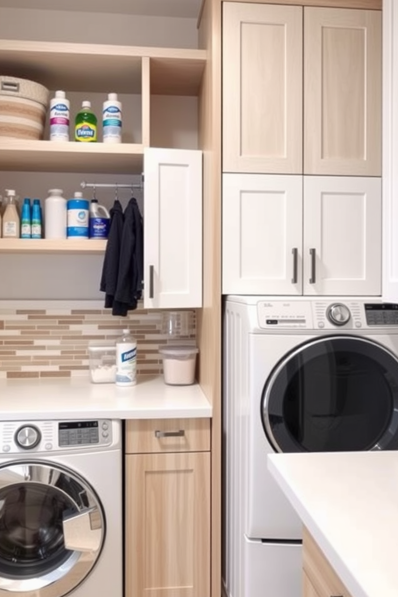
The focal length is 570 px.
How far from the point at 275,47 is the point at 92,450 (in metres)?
1.66

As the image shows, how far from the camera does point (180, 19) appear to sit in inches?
108

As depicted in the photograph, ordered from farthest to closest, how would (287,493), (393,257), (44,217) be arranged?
1. (44,217)
2. (393,257)
3. (287,493)

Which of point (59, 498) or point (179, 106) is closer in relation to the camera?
point (59, 498)

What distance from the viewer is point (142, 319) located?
2.75 meters

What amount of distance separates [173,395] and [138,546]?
59 cm

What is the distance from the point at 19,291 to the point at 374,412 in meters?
1.69

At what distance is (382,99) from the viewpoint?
7.17 ft

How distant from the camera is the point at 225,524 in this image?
2295 mm

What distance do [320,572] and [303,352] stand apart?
0.91 m

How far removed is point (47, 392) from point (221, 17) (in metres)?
1.65

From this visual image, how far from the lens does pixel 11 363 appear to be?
269 cm

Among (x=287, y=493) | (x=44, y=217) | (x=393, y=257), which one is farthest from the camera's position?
(x=44, y=217)

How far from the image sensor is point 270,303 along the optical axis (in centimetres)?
200

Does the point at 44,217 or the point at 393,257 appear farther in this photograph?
the point at 44,217

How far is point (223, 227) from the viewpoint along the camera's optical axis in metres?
2.16

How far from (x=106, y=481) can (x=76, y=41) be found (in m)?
1.99

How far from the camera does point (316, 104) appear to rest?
218cm

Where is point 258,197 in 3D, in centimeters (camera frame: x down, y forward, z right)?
(-39, 218, 23)

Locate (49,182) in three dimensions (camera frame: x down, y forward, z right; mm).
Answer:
(-553, 2721, -713)

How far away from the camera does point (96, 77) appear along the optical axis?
2549mm

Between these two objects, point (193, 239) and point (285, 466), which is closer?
point (285, 466)

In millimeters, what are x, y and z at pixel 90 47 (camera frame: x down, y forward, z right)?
(-1010, 2301, -435)
